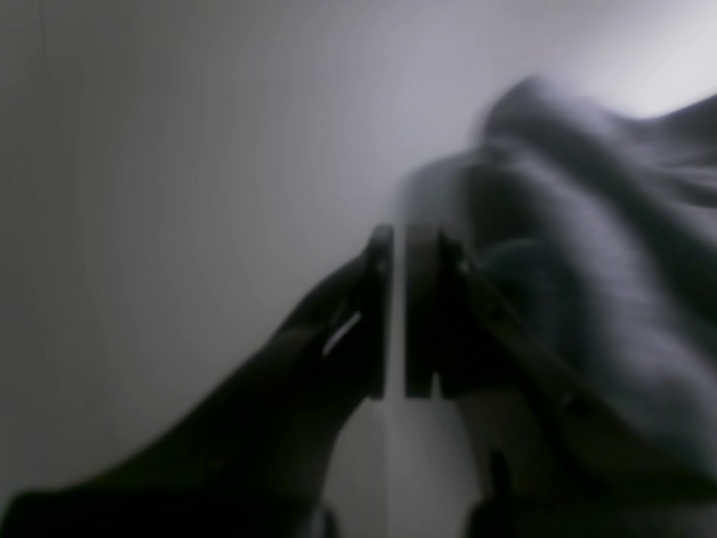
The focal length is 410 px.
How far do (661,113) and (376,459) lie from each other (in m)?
0.20

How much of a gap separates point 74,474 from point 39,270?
0.07m

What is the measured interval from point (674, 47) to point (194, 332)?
0.26 m

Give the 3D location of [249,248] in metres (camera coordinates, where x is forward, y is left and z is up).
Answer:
(0.166, 0.042, 0.008)

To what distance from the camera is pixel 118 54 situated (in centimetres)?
18.5

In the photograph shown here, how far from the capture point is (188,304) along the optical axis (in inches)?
6.37

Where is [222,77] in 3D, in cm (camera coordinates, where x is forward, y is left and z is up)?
(18.2, 5.7, 8.2)

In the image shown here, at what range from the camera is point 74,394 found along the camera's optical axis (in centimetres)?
15.5

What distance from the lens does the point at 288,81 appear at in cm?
18.1

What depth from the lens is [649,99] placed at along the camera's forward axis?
17.8 cm

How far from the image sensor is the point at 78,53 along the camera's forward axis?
0.18 m

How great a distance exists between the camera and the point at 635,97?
0.586 ft

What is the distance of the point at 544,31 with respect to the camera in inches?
7.33

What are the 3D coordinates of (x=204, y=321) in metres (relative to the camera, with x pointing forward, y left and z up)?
(0.160, 0.056, -0.020)

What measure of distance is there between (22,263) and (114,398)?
0.205 ft

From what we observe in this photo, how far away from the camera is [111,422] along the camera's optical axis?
0.502 feet

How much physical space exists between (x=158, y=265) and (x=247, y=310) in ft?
0.12
